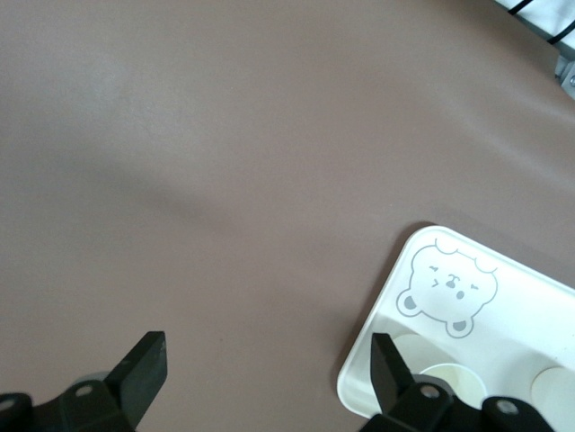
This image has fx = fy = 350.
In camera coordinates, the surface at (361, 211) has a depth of 36.5 cm.
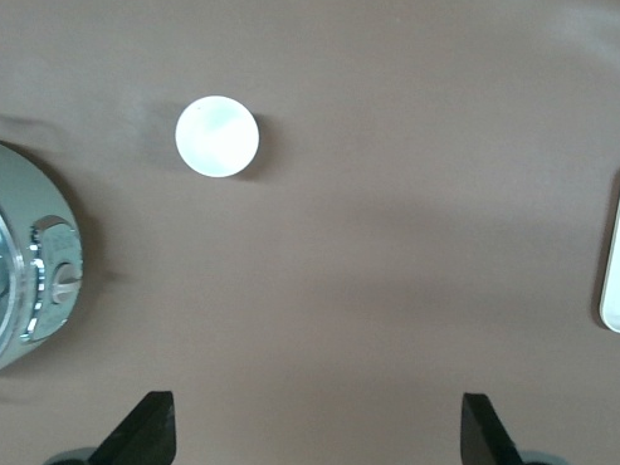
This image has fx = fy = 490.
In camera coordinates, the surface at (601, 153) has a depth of 57.6 cm.
